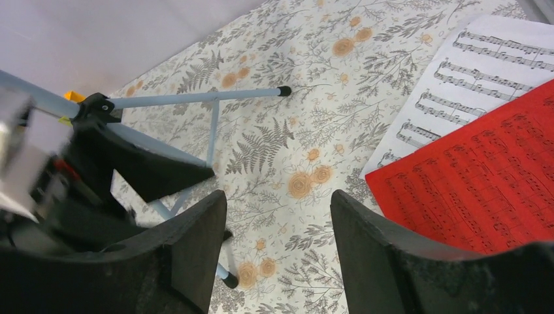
From the tips of the fingers, how far forward along the approach axis is the white paper music sheet @ (491, 63) in m? Round it.
Answer: about 0.26 m
From the wrist camera, does the white paper music sheet @ (491, 63) show up left or right of the gripper?
Answer: right
Could you tell me how far to the left or right the tripod @ (52, 104) is from the fingers in m? Round it.
Answer: left: 0.25 m
Going 0.07 m along the direction the fingers point: short of the tripod @ (52, 104) still? Answer yes or no.
Answer: yes
